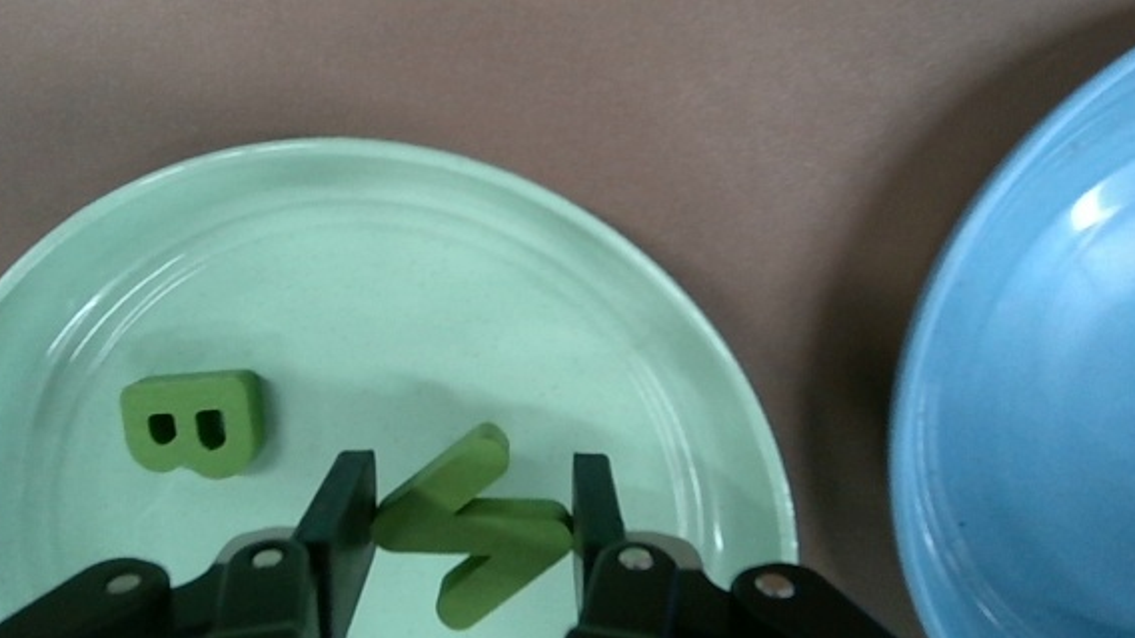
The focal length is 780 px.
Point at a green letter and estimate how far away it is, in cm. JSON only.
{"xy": [478, 527], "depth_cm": 14.6}
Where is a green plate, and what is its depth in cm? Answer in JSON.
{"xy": [536, 245], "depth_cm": 17.4}
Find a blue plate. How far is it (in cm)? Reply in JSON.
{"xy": [1054, 401], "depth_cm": 18.6}
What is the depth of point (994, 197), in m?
0.16
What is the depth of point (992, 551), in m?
0.19
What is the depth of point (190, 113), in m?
0.18
